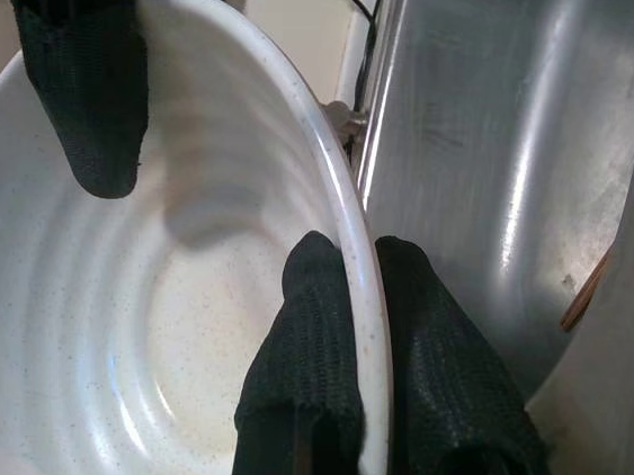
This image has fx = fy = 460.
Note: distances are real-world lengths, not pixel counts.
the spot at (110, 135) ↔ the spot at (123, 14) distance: 0.029m
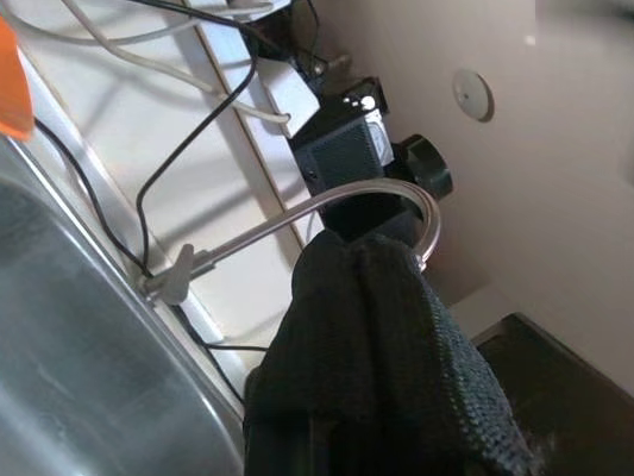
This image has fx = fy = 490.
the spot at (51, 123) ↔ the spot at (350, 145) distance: 0.403m
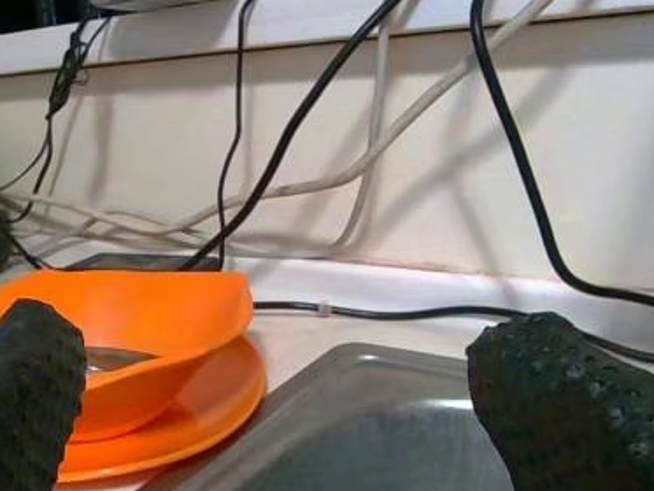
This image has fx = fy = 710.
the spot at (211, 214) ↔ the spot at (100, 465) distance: 0.283m
